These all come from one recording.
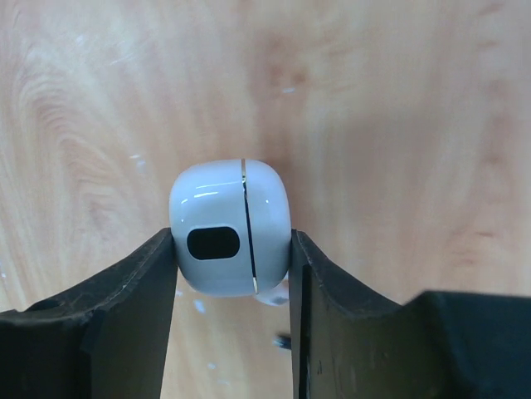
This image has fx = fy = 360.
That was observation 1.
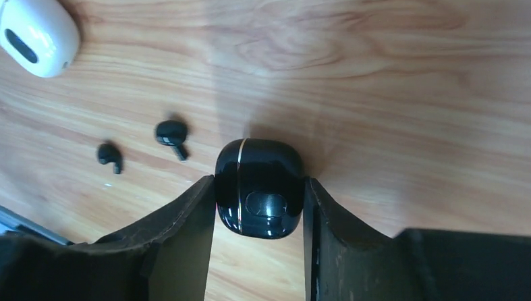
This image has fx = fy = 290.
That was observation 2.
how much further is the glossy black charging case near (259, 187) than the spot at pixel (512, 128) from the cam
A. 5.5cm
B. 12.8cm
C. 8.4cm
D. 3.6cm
D
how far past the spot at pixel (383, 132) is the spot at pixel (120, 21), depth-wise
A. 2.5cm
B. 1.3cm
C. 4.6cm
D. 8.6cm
A
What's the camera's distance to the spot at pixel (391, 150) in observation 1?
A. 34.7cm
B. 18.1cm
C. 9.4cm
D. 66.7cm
B
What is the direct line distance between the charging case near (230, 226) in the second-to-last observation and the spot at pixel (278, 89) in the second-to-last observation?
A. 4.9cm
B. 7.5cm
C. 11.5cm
B
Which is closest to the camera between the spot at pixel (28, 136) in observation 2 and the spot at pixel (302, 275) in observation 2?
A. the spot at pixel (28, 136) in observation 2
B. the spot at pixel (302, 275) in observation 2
B
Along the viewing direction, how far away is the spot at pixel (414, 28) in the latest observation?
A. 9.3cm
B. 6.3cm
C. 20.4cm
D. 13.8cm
A
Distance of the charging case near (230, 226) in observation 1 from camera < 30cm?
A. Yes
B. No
A
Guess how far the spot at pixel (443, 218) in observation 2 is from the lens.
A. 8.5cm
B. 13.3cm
B
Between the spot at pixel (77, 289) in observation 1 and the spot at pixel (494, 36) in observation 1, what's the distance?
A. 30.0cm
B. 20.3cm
B
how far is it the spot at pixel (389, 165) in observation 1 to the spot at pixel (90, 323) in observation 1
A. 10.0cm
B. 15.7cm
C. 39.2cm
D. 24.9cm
B
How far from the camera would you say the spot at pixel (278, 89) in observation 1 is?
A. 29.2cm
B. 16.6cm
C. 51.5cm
B
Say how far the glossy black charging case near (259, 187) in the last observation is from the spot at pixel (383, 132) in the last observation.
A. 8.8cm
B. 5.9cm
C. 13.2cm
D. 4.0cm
B
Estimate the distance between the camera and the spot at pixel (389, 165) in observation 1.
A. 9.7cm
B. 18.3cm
B
